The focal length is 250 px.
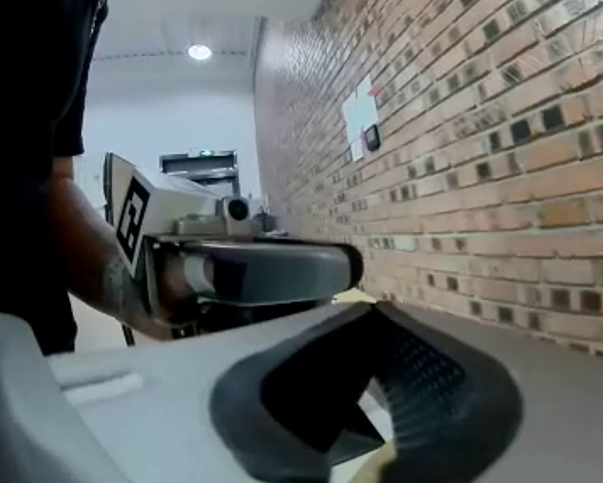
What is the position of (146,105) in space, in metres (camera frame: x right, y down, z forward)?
(-4.018, -3.037, 5.610)

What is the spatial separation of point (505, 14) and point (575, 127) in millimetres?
301

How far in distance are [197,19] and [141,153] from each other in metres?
3.326

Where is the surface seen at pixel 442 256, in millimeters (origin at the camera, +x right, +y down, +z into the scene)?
(417, 62, 700)

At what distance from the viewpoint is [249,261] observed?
14.2cm

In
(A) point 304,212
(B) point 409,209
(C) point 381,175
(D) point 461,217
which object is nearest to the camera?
(D) point 461,217

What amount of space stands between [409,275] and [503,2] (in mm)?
900

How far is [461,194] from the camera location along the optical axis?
0.570 meters

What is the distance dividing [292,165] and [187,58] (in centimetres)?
561.8

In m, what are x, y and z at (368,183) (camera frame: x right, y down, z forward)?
(0.284, -0.245, 1.059)

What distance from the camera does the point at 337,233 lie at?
5.116 ft

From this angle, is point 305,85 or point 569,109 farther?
point 305,85

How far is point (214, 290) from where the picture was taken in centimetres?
15.7

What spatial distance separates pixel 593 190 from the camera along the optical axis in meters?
0.251

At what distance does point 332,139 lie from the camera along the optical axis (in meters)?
1.366

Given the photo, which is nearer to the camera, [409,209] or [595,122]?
[595,122]

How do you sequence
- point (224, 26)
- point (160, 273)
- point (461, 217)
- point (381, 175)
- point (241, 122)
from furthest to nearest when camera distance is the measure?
1. point (241, 122)
2. point (224, 26)
3. point (381, 175)
4. point (461, 217)
5. point (160, 273)

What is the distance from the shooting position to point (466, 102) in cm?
46.8

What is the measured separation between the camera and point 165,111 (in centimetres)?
570.1

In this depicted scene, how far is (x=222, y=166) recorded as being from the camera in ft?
20.380

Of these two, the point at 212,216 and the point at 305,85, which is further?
the point at 305,85

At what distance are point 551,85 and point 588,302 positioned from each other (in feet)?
1.425

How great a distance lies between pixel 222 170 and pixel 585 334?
669.6 cm
